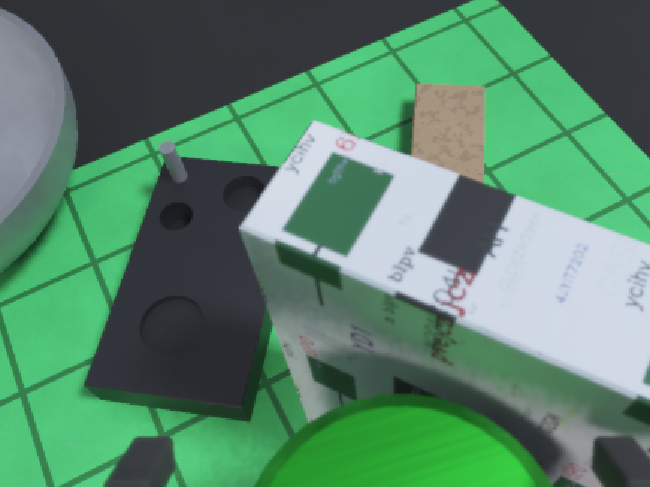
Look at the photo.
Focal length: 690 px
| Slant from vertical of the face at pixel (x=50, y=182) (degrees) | 5 |
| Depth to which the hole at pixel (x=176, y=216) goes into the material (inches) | 0.5 |
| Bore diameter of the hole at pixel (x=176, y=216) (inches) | 0.6 |
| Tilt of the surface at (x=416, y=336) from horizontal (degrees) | 90 |
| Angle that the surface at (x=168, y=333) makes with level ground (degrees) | 0 |
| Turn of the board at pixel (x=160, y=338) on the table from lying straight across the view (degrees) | 80 |
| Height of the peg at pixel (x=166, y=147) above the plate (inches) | 0.8 |
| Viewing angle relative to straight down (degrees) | 31 |
